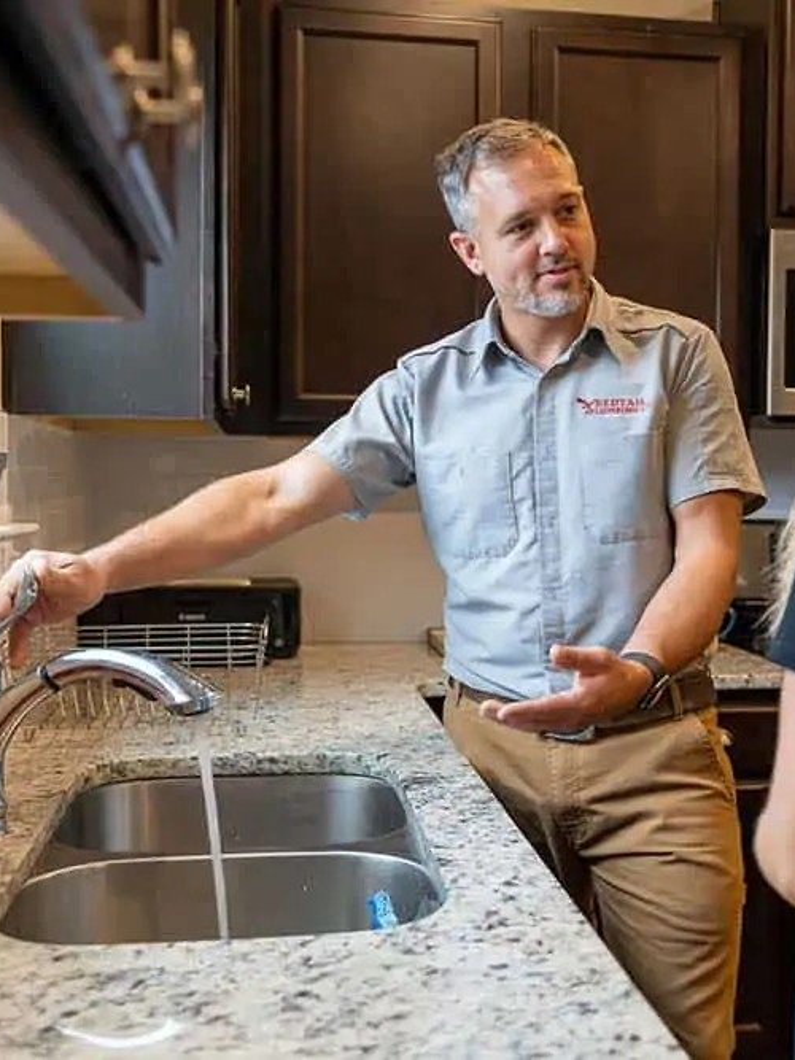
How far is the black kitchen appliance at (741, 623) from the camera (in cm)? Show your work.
Opposite edges: (751, 597), (751, 653)
Actual span ≈ 12.1 cm
Span in the image = 653 - 597 = 56 px
Focal length ≈ 1380 px
Distance from the camera = focal length * actual span / span in the image = 1380 * 12.1 / 56 = 298.2 cm
